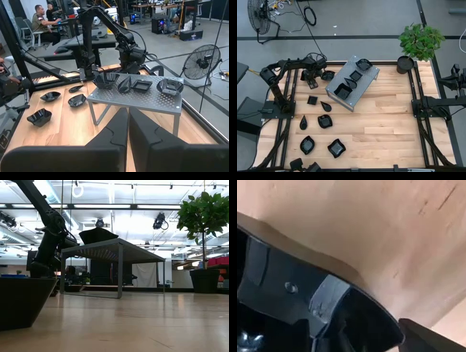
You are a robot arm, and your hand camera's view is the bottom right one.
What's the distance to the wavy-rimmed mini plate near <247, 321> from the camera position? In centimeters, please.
Roughly 13.7 cm
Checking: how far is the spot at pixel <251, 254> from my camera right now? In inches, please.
Roughly 4.9 in
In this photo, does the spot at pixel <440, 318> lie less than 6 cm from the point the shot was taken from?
No
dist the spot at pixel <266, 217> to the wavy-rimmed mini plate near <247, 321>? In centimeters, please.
Roughly 6.0 cm
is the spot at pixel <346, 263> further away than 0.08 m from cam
Yes
